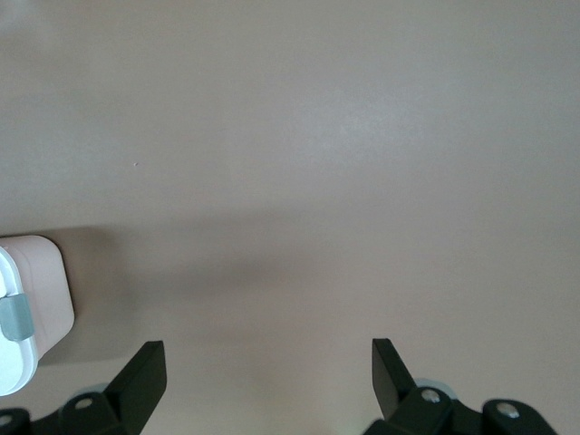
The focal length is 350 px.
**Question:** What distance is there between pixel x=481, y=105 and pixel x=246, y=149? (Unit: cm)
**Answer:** approximately 39.4 centimeters

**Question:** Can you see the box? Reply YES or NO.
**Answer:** YES

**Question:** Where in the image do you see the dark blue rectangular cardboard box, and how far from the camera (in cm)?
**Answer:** The camera can't see the dark blue rectangular cardboard box from here.

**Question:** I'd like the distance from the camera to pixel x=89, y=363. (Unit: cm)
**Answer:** approximately 66.9 centimeters

